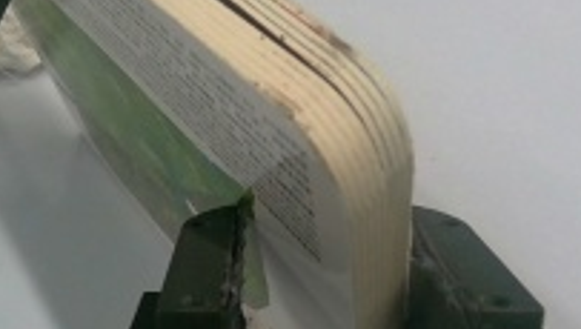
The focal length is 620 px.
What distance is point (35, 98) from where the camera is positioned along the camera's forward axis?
275 mm

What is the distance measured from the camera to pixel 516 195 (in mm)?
227

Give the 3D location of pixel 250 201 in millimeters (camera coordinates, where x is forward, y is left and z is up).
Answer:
(96, 6, -6)

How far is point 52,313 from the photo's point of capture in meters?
0.20

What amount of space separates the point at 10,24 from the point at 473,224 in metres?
0.23

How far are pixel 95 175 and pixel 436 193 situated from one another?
0.13 metres

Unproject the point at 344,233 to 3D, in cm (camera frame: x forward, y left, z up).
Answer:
(7.7, -0.7, -0.9)

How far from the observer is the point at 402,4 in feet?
1.02

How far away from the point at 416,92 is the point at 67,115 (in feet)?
0.49

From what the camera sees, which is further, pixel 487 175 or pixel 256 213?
pixel 487 175

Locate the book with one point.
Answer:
[233,121]

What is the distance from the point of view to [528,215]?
8.69 inches

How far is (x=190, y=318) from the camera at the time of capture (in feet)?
0.25

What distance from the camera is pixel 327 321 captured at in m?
0.10

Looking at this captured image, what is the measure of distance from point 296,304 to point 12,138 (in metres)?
0.19

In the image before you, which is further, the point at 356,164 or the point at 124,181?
the point at 124,181

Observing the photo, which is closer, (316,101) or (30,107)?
(316,101)

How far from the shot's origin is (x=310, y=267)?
0.298ft
